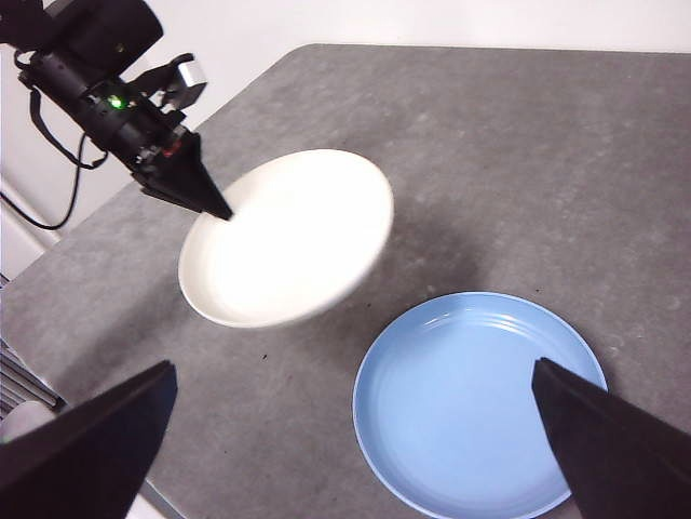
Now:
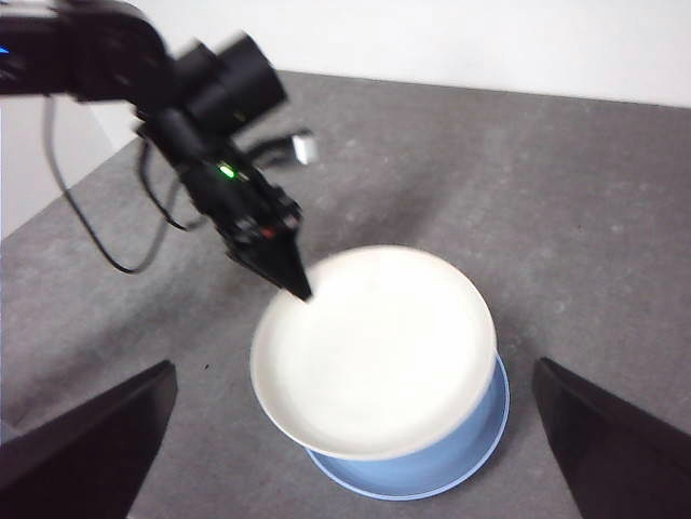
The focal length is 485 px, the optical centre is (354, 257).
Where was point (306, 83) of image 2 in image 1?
[376, 56]
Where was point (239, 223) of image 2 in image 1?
moved
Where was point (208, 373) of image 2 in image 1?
[266, 364]
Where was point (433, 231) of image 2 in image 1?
[515, 212]
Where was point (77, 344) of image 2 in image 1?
[141, 328]
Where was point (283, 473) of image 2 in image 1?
[340, 479]
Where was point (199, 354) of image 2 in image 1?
[257, 342]
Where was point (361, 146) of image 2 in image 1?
[433, 120]
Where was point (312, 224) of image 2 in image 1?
hidden
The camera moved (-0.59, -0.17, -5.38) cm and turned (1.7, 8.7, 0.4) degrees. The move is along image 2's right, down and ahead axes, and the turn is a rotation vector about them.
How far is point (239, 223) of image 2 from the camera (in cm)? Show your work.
In image 1: it moved, so can't triangulate
Depth ≈ 38.2 cm
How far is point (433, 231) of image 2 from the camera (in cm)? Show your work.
In image 1: (515, 212)
Lens distortion: small
Without the rotation = (515, 212) rotated by (-1.7, -8.7, -0.4) degrees = (436, 227)
Disparity in y = 227 - 231 = -4 px, too small to triangulate
Depth ≈ 61.8 cm
